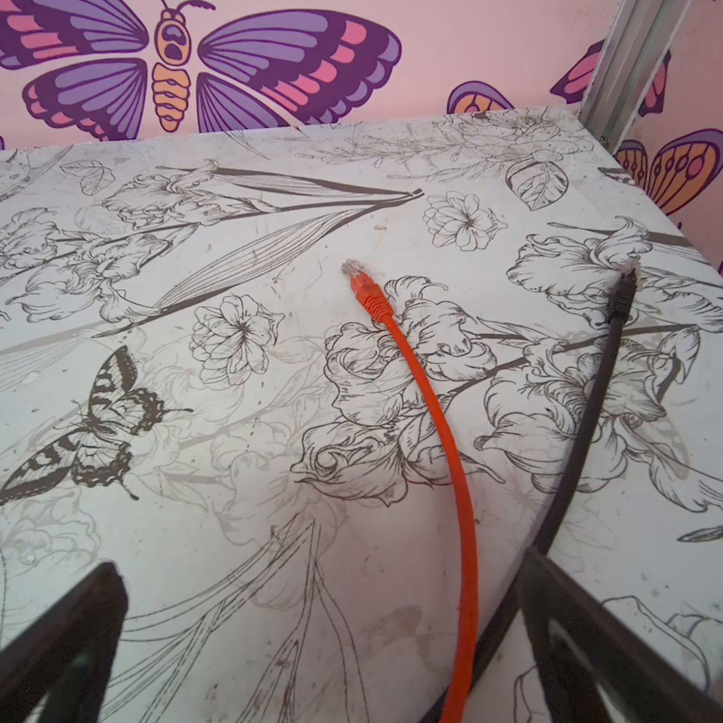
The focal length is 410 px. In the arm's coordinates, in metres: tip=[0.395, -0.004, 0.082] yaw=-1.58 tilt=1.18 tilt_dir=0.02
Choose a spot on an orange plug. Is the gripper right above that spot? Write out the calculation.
Orange plug: pixel (357, 276)
Where the gripper would land: (328, 637)
Error right in the image ≈ 0.022 m
Error up in the image ≈ 0.172 m
Image right, in the arm's axes = (cos(yaw), sin(yaw)) = (cos(-1.58), sin(-1.58)) = (-0.009, -1.000)
Image up, in the arm's axes = (-sin(yaw), cos(yaw)) = (1.000, -0.009)
Move = error right × image right + error up × image up = 0.022 × (-0.009, -1.000) + 0.172 × (1.000, -0.009) = (0.172, -0.024) m
Target = tip + move = (0.395, -0.004) + (0.172, -0.024) = (0.567, -0.028) m
Distance to move = √(0.172² + (-0.024)²) = 0.174 m
Lined up (within 0.02 m)? 0.174 ≥ 0.02, so no
